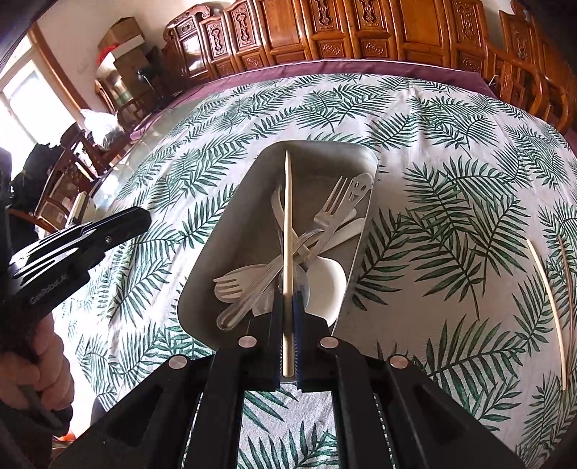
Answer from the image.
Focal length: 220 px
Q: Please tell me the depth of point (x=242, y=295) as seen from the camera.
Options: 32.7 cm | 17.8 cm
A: 17.8 cm
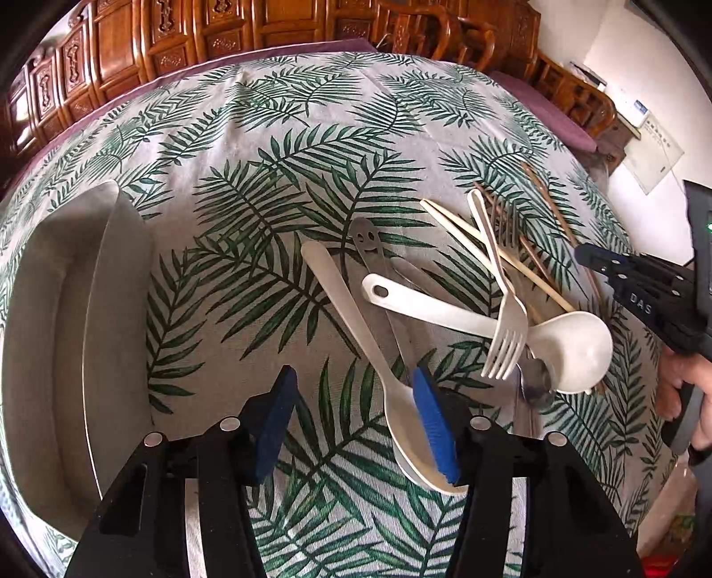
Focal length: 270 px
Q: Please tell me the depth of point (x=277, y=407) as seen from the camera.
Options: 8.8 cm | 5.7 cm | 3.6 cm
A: 8.8 cm
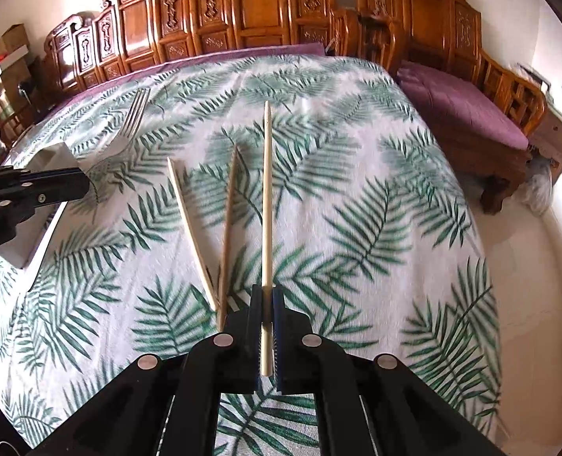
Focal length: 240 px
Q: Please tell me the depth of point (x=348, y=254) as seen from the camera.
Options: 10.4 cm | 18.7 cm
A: 18.7 cm
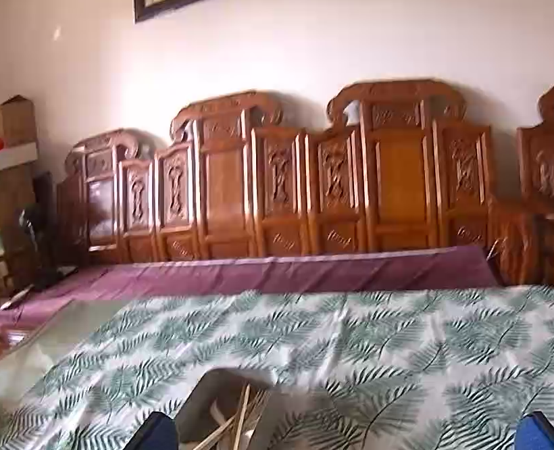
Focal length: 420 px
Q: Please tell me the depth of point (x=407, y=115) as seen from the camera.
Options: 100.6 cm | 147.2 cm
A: 147.2 cm
